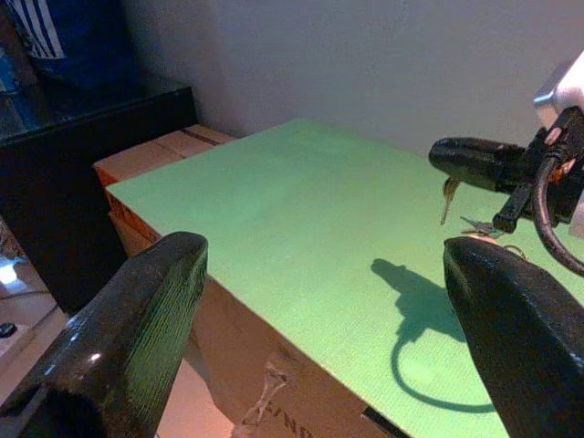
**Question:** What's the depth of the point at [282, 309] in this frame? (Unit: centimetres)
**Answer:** Measured from the camera, the point at [282, 309] is 37.7 centimetres away.

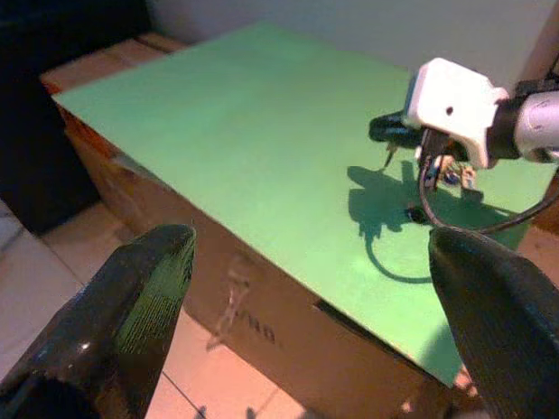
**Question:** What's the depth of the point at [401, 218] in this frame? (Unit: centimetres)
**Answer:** Measured from the camera, the point at [401, 218] is 37.9 centimetres away.

